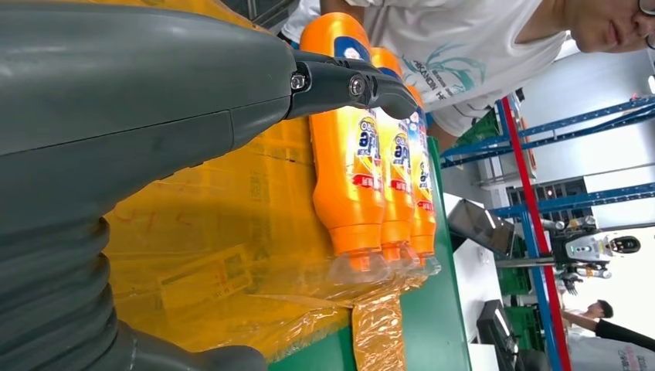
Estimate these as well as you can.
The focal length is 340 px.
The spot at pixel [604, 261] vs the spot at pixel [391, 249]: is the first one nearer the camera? Nope.
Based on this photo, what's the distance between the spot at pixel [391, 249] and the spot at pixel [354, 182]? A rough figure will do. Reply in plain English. From the spot at pixel [391, 249] to the spot at pixel [354, 182] it is 0.10 m.
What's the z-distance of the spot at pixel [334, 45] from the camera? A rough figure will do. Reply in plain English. The spot at pixel [334, 45] is at a depth of 0.36 m.
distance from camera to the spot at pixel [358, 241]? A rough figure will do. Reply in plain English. The estimated depth of the spot at pixel [358, 241] from the camera is 0.34 m.
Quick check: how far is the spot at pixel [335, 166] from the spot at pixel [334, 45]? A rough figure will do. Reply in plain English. The distance separating the spot at pixel [335, 166] and the spot at pixel [334, 45] is roughly 0.13 m.
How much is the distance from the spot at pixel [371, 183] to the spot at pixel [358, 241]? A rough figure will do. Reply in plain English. The direct distance between the spot at pixel [371, 183] and the spot at pixel [358, 241] works out to 0.06 m.
